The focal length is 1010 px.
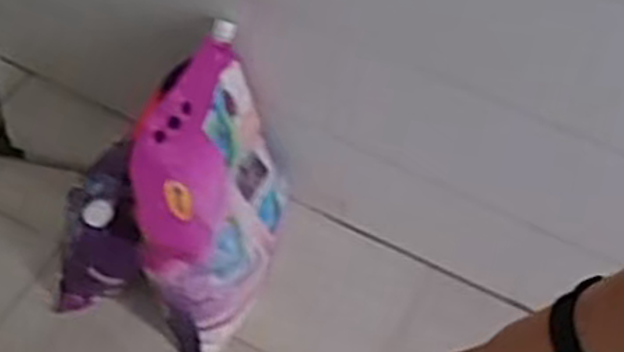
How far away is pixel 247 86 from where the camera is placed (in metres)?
1.692

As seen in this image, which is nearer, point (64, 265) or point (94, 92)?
point (64, 265)

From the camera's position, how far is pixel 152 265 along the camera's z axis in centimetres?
156.4

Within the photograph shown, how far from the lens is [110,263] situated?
5.704 feet

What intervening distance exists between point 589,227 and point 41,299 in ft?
3.140

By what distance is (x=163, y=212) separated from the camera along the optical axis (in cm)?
152.8

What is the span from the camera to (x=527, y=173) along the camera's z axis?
1.511 meters

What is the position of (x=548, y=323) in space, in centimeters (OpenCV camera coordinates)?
(16.2, 10.2, 69.2)

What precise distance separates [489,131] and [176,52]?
0.602 metres

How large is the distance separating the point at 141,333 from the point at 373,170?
49.9 cm

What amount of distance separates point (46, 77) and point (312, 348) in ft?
2.534

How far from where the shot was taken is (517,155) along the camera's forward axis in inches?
58.48

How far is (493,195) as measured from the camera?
1597 millimetres

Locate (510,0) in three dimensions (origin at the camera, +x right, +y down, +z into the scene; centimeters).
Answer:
(25.5, -22.5, 128.9)

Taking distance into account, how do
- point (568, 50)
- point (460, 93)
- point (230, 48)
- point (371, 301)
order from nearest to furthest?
point (568, 50)
point (460, 93)
point (230, 48)
point (371, 301)

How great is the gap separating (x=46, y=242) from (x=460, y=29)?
2.952ft

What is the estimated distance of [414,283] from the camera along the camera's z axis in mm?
1856

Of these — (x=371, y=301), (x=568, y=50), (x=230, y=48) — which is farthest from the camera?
(x=371, y=301)

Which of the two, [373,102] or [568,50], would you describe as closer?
[568,50]

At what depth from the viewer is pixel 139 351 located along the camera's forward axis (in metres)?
1.751

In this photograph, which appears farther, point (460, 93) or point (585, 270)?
point (585, 270)

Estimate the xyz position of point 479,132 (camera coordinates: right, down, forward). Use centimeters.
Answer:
(24.7, -6.3, 147.9)

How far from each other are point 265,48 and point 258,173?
219 millimetres
